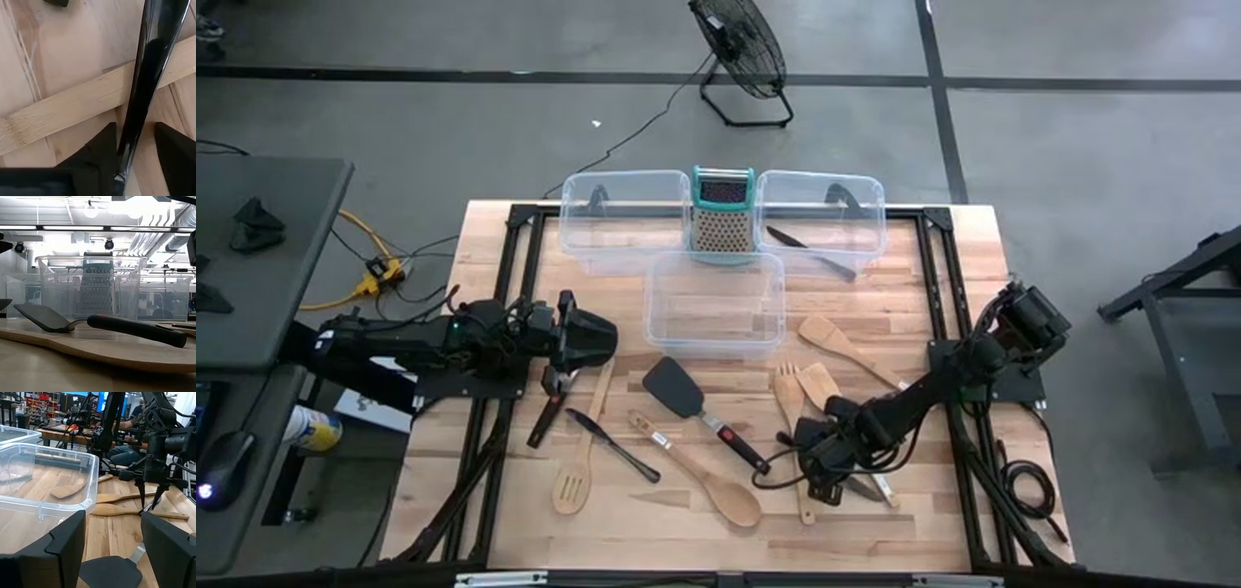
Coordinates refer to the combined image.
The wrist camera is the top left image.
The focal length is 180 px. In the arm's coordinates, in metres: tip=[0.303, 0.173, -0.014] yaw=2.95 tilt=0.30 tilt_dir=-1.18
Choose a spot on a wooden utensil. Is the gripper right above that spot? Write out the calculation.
Wooden utensil: pixel (80, 103)
Where the gripper would land: (139, 128)
Gap right in the image: about -0.035 m
Gap up in the image: about 0.015 m
Image right, in the arm's axes = (cos(yaw), sin(yaw)) = (cos(2.95), sin(2.95)) = (-0.982, 0.190)
Image up, in the arm's axes = (-sin(yaw), cos(yaw)) = (-0.190, -0.982)
Move = gap right * image right + gap up * image up = -0.035 * (-0.982, 0.190) + 0.015 * (-0.190, -0.982) = (0.032, -0.021) m
Target = tip + move = (0.303, 0.173) + (0.032, -0.021) = (0.335, 0.152) m
Length of the move = sqrt(0.032^2 + (-0.021)^2) = 0.038 m
Lined up (within 0.02 m)? 0.038 >= 0.02, so no
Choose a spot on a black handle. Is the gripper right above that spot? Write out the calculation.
Black handle: pixel (148, 65)
Where the gripper would land: (139, 128)
Gap right in the image: about 0.005 m
Gap up in the image: about 0.038 m
Image right, in the arm's axes = (cos(yaw), sin(yaw)) = (cos(2.95), sin(2.95)) = (-0.982, 0.190)
Image up, in the arm's axes = (-sin(yaw), cos(yaw)) = (-0.190, -0.982)
Move = gap right * image right + gap up * image up = 0.005 * (-0.982, 0.190) + 0.038 * (-0.190, -0.982) = (-0.012, -0.036) m
Target = tip + move = (0.303, 0.173) + (-0.012, -0.036) = (0.291, 0.137) m
Length of the move = sqrt((-0.012)^2 + (-0.036)^2) = 0.038 m
Lined up (within 0.02 m)? 0.038 >= 0.02, so no
